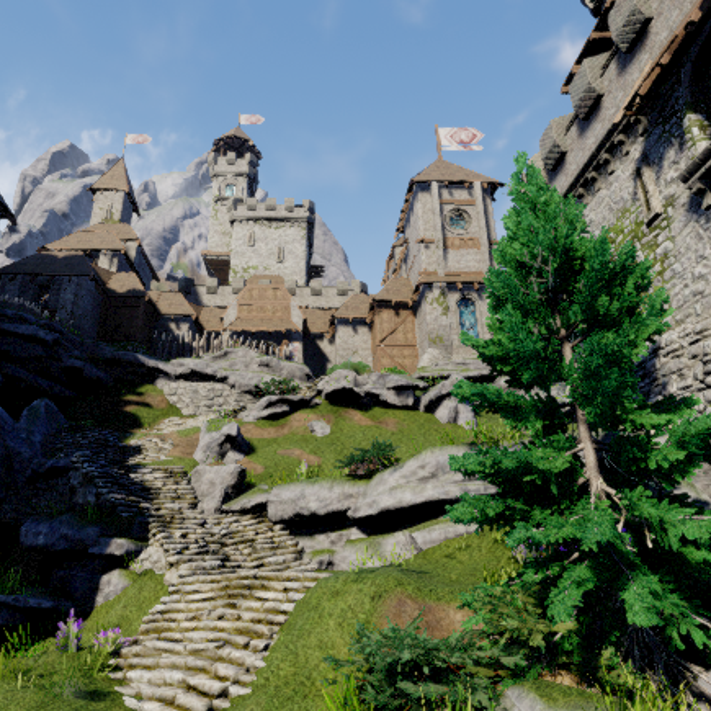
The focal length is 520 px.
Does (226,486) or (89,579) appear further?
(226,486)

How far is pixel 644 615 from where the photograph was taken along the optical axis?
534 cm

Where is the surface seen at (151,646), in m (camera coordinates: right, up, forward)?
(-3.95, -5.60, 9.78)

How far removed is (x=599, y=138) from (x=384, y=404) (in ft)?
48.2

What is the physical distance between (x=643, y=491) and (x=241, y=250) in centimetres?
6515

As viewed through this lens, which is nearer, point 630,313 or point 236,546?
point 630,313

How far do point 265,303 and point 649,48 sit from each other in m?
30.9

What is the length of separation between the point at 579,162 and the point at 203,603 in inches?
860

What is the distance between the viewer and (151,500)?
16967 mm

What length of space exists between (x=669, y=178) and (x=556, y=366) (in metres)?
14.0

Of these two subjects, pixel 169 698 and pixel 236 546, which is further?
pixel 236 546

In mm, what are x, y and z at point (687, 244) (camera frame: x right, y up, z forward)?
(10217, 3439, 16945)

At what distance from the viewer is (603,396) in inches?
274

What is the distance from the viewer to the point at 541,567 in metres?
7.25

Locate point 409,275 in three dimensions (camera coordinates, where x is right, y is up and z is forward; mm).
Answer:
(4341, 6650, 43944)

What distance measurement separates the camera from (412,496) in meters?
13.0

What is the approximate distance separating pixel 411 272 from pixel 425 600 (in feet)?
119

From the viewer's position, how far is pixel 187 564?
509 inches

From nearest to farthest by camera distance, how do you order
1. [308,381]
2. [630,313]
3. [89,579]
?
[630,313], [89,579], [308,381]

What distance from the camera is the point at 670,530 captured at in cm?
627

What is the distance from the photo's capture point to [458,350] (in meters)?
36.6

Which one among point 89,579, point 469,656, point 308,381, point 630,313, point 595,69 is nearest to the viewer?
point 469,656

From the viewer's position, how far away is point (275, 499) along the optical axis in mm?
16011
